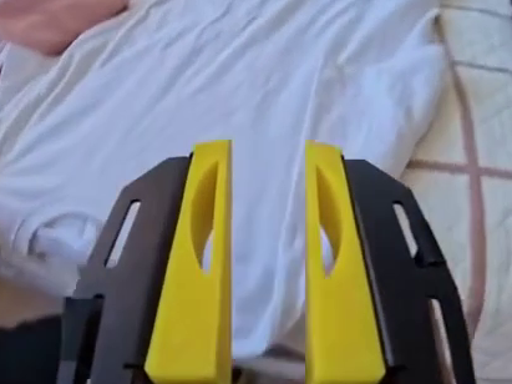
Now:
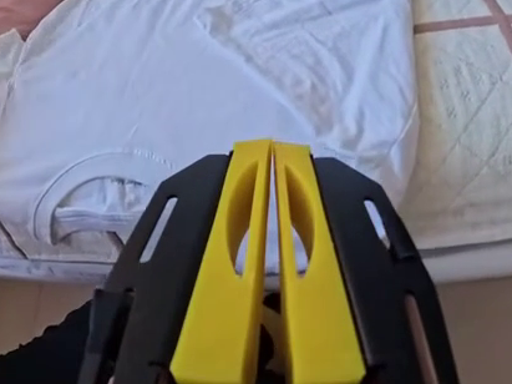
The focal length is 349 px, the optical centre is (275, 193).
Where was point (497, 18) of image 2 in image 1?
[470, 168]
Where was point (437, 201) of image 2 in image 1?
hidden
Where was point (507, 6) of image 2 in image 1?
[484, 158]
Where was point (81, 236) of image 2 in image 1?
[53, 259]
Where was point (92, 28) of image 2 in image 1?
[119, 65]
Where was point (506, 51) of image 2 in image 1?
[465, 204]
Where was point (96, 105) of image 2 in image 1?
[99, 145]
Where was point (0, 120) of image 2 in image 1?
[15, 121]
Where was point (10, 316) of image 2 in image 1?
out of view
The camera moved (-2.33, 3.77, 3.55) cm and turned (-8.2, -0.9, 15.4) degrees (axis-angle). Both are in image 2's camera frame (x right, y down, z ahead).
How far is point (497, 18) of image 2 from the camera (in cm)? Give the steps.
Same point in image 1: (470, 168)
Lens distortion: too large to triangulate
Estimated depth ~ 23.3 cm
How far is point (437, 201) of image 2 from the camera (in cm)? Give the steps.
Same point in image 1: hidden, so can't triangulate
Estimated depth ~ 22.7 cm
